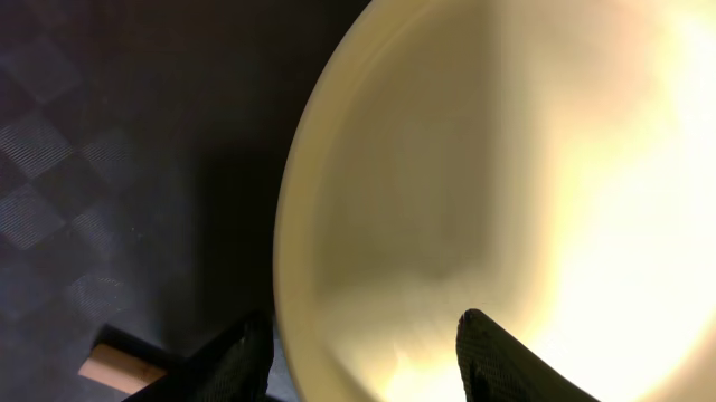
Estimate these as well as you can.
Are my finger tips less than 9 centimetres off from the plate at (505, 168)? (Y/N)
Y
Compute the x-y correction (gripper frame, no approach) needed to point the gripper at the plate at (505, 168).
right: 4.4 centimetres; up: 3.3 centimetres
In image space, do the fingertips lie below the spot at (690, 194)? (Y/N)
Y
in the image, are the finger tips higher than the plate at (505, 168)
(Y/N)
N
